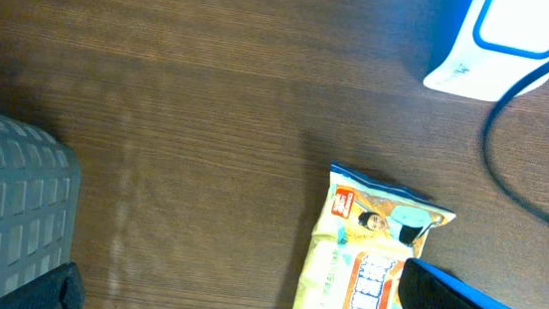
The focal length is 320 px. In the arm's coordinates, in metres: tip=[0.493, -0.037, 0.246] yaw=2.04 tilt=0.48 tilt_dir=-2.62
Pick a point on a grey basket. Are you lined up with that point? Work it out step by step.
Grey basket: at (2, 174)
Going straight down, the gripper lands at: (250, 201)
Error right in the picture ≈ -0.160 m
Error up in the picture ≈ 0.029 m
Picture right, in the arm's axes = (cos(yaw), sin(yaw)) = (cos(2.04), sin(2.04)) = (-0.452, 0.892)
Picture up, in the arm's axes = (-sin(yaw), cos(yaw)) = (-0.892, -0.452)
Move = error right × picture right + error up × picture up = -0.160 × (-0.452, 0.892) + 0.029 × (-0.892, -0.452) = (0.046, -0.156) m
Goal = tip + move = (0.493, -0.037) + (0.046, -0.156) = (0.539, -0.193) m
Length of the move = √(0.046² + (-0.156)²) = 0.163 m
Lined up (within 0.02 m)? 0.163 ≥ 0.02, so no
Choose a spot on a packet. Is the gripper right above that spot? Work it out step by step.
Packet: at (376, 220)
Going straight down, the gripper lands at: (250, 201)
Error right in the picture ≈ 0.122 m
Error up in the picture ≈ -0.012 m
Picture right, in the arm's axes = (cos(yaw), sin(yaw)) = (cos(2.04), sin(2.04)) = (-0.452, 0.892)
Picture up, in the arm's axes = (-sin(yaw), cos(yaw)) = (-0.892, -0.452)
Move = error right × picture right + error up × picture up = 0.122 × (-0.452, 0.892) + (-0.012) × (-0.892, -0.452) = (-0.044, 0.114) m
Goal = tip + move = (0.493, -0.037) + (-0.044, 0.114) = (0.449, 0.077) m
Length of the move = √((-0.044)² + 0.114²) = 0.122 m
Lined up (within 0.02 m)? 0.122 ≥ 0.02, so no
